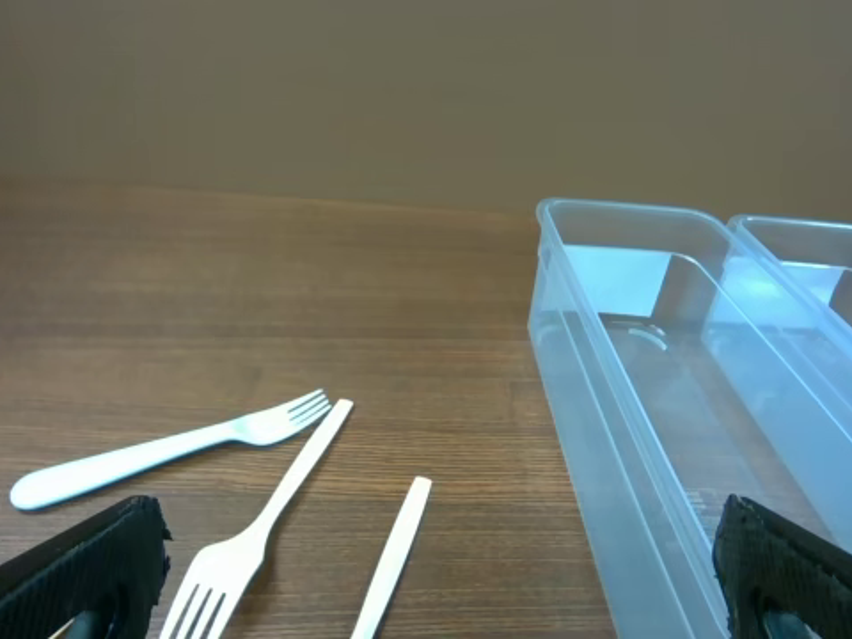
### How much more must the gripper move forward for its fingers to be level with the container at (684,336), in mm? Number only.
326

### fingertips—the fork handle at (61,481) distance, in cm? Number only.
26.9

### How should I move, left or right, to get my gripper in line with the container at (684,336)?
right

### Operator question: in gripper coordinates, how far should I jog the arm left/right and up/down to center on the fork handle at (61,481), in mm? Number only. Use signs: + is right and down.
-188, 123

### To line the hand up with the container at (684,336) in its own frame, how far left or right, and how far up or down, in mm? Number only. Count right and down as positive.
187, 135

